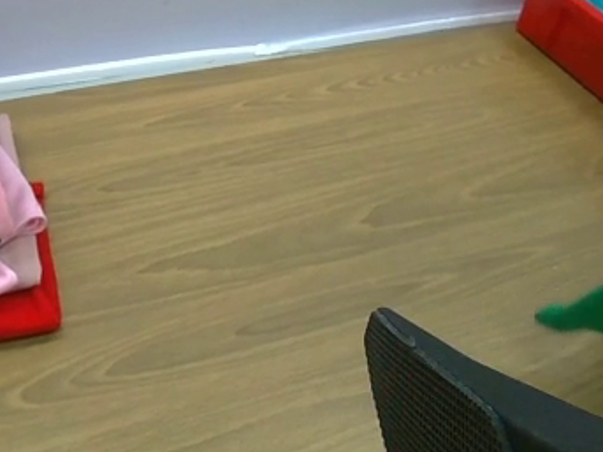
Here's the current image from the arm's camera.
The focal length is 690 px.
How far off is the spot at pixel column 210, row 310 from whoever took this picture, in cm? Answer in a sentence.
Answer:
The camera is separated from the spot at pixel column 210, row 310 by 49.3 cm.
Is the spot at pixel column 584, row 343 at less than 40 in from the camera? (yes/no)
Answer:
yes
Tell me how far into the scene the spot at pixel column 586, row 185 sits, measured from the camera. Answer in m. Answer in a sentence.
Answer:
The spot at pixel column 586, row 185 has a depth from the camera of 0.661 m.
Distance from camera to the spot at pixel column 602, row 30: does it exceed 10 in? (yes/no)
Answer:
yes
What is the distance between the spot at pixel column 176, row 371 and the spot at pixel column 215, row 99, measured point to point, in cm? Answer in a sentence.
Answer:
A straight line from the spot at pixel column 176, row 371 to the spot at pixel column 215, row 99 would be 30.1 cm long.
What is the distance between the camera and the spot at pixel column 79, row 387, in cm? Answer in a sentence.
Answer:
In this image, the depth of the spot at pixel column 79, row 387 is roughly 43.2 cm.
